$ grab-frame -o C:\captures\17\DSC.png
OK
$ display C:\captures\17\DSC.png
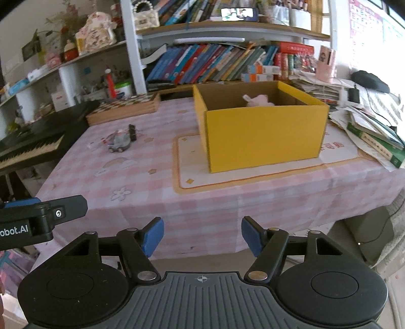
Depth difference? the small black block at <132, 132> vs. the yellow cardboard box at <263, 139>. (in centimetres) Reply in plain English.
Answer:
The depth gap between the yellow cardboard box at <263, 139> and the farther small black block at <132, 132> is 16.0 centimetres.
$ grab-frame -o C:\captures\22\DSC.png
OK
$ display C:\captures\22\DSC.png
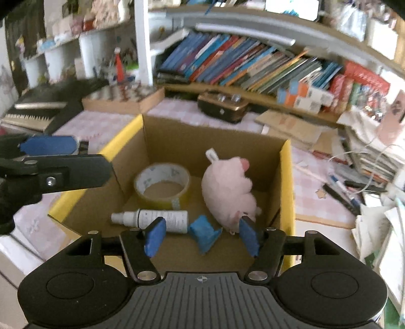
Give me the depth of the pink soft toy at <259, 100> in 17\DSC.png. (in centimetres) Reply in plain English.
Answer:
The camera is separated from the pink soft toy at <259, 100> in 17\DSC.png by 43.8 centimetres.
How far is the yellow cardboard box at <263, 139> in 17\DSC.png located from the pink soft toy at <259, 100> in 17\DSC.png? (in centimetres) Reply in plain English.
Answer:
The Euclidean distance from the yellow cardboard box at <263, 139> in 17\DSC.png to the pink soft toy at <259, 100> in 17\DSC.png measures 18.0 centimetres.
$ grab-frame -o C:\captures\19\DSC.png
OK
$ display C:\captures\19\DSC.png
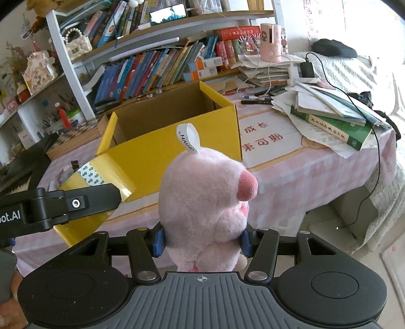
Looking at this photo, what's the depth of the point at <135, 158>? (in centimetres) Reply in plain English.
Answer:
The distance from the camera to the point at <135, 158> is 29.5 centimetres.
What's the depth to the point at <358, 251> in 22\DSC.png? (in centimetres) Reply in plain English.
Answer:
Along the camera's viewing axis, the point at <358, 251> in 22\DSC.png is 23.2 centimetres out.
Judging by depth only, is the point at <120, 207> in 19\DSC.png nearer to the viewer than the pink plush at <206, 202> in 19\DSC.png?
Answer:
No.
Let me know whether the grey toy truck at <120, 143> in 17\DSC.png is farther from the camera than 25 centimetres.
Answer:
Yes.
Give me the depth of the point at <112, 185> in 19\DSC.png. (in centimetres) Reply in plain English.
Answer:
In camera coordinates, the point at <112, 185> in 19\DSC.png has a depth of 12.4 centimetres.
